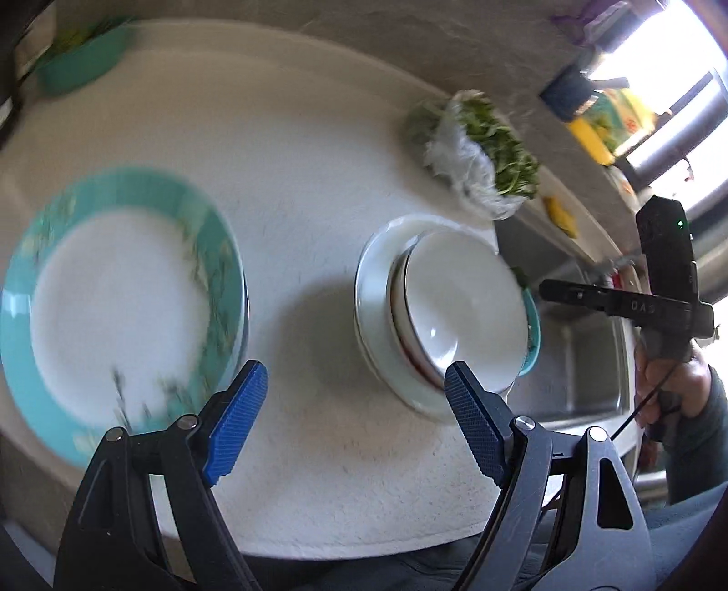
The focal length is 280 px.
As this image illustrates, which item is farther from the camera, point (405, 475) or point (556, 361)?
point (556, 361)

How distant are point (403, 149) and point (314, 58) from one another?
245mm

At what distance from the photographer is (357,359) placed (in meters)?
0.271

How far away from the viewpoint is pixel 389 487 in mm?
233

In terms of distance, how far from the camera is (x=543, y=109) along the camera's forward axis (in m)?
0.409

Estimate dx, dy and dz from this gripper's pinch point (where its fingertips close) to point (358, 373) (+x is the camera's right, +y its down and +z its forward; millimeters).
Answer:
(3, 44, 136)

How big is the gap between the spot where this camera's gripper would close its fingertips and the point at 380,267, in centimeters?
9.5

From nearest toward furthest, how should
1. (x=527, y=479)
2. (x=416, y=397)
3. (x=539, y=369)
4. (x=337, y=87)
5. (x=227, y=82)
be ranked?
(x=527, y=479) → (x=416, y=397) → (x=227, y=82) → (x=337, y=87) → (x=539, y=369)

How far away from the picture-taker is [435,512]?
0.790ft

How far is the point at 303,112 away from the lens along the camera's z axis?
0.362 metres

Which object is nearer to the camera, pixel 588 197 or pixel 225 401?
pixel 225 401

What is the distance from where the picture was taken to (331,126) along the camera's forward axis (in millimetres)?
376

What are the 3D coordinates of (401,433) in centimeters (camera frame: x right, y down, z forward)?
(4.8, 14.5, 26.1)

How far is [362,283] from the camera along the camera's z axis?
0.198 meters

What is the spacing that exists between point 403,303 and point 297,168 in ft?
0.763

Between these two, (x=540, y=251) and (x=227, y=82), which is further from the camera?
(x=540, y=251)

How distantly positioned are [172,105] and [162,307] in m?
0.296

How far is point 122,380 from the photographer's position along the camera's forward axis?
0.159 m

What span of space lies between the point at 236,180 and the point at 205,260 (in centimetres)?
11.1

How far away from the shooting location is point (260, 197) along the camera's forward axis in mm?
284

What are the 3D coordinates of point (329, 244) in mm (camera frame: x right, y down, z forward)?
(-28, -52, 299)

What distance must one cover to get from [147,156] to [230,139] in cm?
10.7

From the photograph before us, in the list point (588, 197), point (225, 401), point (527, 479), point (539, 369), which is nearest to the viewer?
point (527, 479)

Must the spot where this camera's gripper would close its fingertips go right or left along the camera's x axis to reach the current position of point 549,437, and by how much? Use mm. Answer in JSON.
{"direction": "right", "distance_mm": 59}

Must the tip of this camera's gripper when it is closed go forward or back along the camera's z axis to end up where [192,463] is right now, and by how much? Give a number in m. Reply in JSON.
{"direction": "back", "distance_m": 0.073}

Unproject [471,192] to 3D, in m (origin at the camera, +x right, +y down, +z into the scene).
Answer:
(0.181, -0.157, 0.393)

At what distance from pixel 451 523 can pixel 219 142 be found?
54.5 cm
